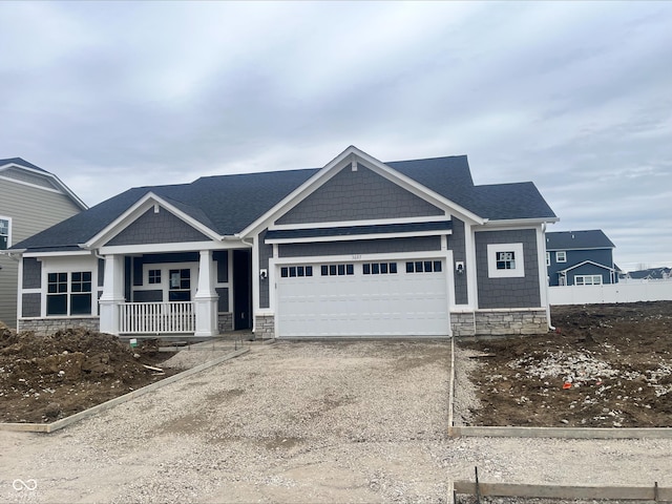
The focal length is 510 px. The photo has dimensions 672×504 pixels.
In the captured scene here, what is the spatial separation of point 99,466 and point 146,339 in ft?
30.2

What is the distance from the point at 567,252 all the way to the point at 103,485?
4346 centimetres

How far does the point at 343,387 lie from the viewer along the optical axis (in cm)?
853

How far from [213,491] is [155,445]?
1819mm

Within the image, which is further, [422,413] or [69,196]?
[69,196]

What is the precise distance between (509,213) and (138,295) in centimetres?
1232

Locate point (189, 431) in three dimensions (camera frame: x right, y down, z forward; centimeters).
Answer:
(-197, 241, 680)

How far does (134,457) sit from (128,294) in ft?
40.2

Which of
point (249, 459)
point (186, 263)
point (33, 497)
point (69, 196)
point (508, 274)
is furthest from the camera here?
point (69, 196)

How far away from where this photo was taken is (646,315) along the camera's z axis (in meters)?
19.9

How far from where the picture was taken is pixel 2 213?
2092cm

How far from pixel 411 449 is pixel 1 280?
20.8 metres

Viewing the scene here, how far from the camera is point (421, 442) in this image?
19.9ft

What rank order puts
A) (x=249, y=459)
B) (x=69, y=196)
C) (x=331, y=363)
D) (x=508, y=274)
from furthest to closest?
1. (x=69, y=196)
2. (x=508, y=274)
3. (x=331, y=363)
4. (x=249, y=459)

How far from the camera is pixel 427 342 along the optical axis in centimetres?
1297

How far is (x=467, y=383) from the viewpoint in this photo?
8.87m

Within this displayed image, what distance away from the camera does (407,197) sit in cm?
1427

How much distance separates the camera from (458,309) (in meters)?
13.6

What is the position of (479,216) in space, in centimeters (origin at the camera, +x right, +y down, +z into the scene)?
(399, -98, 1405)

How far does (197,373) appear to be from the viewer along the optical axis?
10.3 m

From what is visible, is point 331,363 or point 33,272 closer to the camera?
point 331,363

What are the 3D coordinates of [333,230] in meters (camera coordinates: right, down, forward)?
(-0.08, -0.62, 14.51)

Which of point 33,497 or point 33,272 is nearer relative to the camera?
point 33,497
